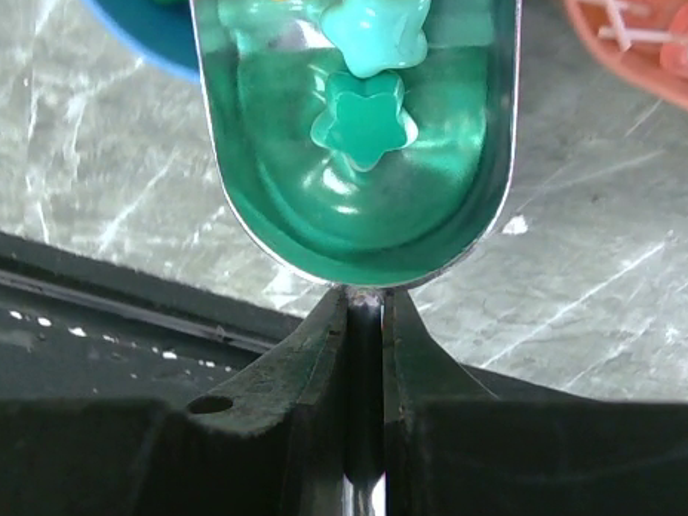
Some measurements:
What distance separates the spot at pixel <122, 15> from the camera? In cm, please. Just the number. 14.0
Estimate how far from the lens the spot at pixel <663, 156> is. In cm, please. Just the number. 19.1
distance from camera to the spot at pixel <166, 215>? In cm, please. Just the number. 21.9
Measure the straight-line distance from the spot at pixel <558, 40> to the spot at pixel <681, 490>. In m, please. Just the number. 0.169
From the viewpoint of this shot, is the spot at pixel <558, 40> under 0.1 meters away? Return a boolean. false
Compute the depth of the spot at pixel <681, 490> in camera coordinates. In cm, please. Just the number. 3.0
